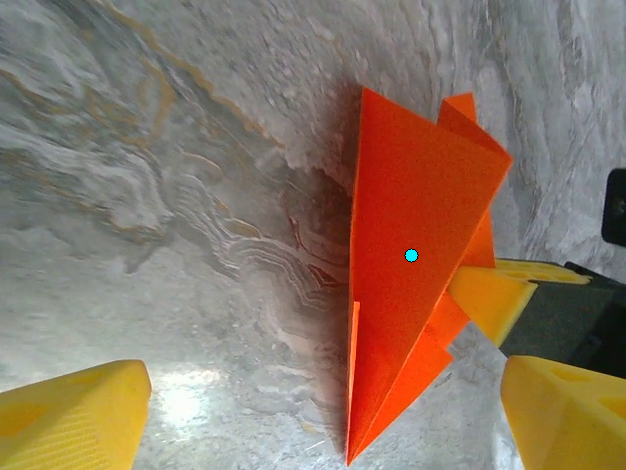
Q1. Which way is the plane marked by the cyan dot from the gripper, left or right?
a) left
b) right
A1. b)

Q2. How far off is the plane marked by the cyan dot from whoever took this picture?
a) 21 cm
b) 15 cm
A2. b)

